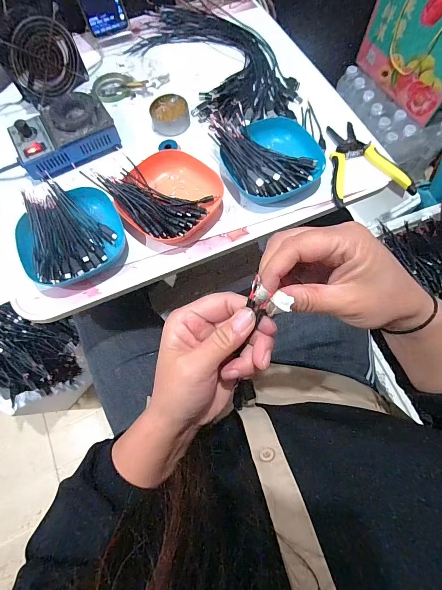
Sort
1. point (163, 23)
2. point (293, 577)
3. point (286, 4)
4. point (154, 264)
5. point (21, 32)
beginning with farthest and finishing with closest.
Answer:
point (286, 4) → point (163, 23) → point (21, 32) → point (154, 264) → point (293, 577)

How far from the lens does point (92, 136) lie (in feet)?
1.53

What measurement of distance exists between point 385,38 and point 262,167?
746 millimetres

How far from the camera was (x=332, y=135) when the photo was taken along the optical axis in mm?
487

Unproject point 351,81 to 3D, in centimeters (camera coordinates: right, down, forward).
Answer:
(40.6, -66.7, 94.9)

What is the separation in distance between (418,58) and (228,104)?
2.051 feet

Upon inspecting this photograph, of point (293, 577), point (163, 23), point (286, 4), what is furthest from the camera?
point (286, 4)

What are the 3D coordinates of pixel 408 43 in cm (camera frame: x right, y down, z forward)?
(48.1, -64.4, 78.1)

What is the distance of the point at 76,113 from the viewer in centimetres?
47.0

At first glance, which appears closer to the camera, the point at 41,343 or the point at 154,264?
the point at 154,264

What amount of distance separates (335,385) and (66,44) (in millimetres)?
680

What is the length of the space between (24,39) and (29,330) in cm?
52.7

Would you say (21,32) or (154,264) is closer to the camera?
(154,264)

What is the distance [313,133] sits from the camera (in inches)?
19.47

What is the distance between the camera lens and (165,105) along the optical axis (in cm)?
50.2

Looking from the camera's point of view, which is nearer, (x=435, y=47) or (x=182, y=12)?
(x=182, y=12)

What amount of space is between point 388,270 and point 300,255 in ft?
0.20

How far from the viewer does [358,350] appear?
0.47m

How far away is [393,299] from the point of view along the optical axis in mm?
212

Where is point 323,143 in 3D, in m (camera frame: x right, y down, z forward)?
(0.163, -0.242, 0.485)

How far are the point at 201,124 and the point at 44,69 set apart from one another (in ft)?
0.94

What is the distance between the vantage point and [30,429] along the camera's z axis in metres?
0.85

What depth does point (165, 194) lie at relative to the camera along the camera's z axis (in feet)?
1.49
